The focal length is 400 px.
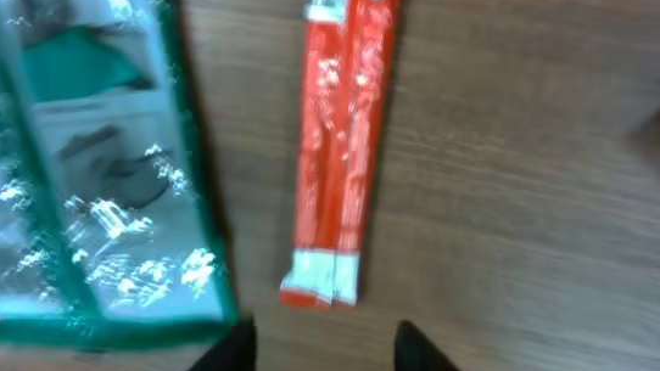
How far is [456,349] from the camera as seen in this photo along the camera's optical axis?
0.569ft

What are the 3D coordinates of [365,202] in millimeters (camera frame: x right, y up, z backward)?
(14, -7, -150)

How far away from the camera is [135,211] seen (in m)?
0.166

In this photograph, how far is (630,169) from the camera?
5.42 inches

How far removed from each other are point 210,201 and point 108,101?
0.055 metres

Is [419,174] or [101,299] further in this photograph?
[101,299]

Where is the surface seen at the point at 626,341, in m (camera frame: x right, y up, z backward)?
(0.120, -0.063, -0.158)

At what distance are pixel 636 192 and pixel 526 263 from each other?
45 millimetres

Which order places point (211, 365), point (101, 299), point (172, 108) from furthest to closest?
point (101, 299), point (172, 108), point (211, 365)

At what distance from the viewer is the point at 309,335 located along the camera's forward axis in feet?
0.605

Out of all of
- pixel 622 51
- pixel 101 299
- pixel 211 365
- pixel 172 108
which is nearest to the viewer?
pixel 211 365

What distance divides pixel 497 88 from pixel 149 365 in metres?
0.217

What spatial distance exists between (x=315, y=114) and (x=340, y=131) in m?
0.010

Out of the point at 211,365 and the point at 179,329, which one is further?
the point at 179,329

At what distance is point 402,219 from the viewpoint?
0.518ft

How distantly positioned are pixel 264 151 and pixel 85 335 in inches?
5.32

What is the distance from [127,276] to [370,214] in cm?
11.6

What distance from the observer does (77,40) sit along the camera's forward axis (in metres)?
0.143

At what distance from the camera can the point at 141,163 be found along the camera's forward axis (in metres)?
0.158

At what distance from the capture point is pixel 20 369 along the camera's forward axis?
231mm

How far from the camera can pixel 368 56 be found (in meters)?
0.131

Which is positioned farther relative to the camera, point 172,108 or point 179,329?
point 179,329

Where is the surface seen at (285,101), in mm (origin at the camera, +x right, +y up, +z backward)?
(-17, 32, -151)
